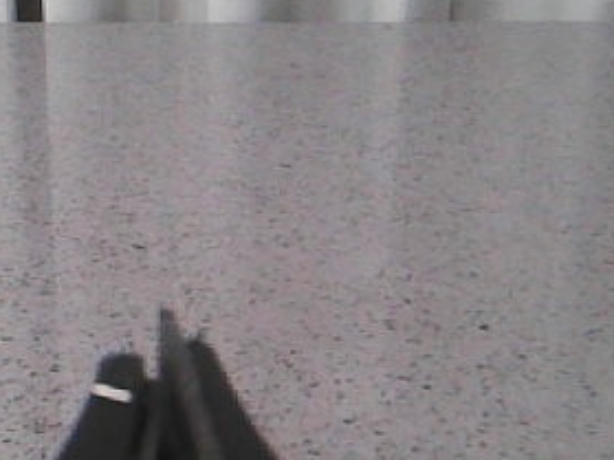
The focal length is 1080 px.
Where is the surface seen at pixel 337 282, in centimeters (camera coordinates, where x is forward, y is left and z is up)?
(38.8, -1.0, -1.8)

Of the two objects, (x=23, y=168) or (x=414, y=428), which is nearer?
(x=414, y=428)

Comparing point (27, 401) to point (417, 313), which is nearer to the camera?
point (27, 401)

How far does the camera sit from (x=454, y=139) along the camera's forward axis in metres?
0.536

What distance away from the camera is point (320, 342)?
34.9 cm

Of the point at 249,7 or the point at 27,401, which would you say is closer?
the point at 27,401

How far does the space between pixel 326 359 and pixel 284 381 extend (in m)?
0.018

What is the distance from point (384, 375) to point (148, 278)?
0.094m

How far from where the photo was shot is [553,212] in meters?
0.457

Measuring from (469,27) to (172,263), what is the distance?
0.418m

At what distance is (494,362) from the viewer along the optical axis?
0.347 meters

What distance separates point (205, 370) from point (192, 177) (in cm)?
37.0

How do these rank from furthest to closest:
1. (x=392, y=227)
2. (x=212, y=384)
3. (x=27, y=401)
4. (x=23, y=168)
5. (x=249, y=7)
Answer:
1. (x=249, y=7)
2. (x=23, y=168)
3. (x=392, y=227)
4. (x=27, y=401)
5. (x=212, y=384)

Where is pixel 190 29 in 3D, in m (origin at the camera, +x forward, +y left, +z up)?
(0.730, 0.078, 0.136)

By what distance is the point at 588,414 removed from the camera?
324 millimetres

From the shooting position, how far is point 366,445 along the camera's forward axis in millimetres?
303

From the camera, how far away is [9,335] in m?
0.342

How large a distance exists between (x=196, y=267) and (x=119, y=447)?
0.303m

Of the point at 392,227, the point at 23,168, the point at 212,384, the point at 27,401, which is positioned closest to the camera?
the point at 212,384

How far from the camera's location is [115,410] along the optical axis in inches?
3.84

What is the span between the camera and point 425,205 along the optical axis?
1.493ft

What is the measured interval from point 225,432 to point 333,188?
0.375 m

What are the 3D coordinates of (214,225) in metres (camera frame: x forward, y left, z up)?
(0.428, 0.036, 0.002)
